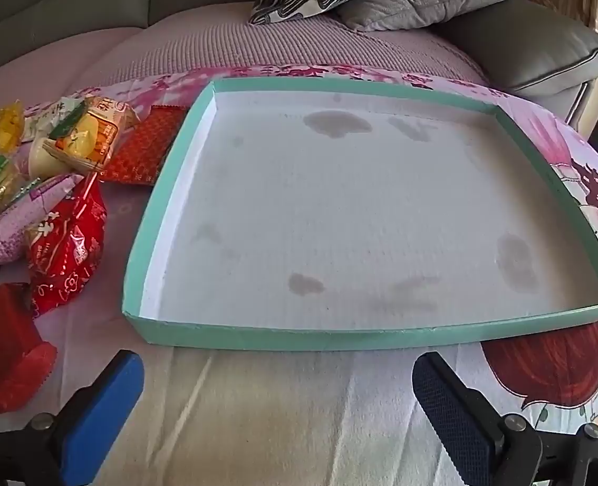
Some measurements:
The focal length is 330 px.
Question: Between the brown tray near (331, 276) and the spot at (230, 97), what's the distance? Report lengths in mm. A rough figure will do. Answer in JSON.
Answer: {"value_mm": null}

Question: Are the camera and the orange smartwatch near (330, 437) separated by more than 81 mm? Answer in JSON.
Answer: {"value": null}

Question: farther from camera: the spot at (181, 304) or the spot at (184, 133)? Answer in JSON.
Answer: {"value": "spot at (184, 133)"}

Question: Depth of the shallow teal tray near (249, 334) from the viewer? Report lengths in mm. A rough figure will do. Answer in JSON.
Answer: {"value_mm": 123}

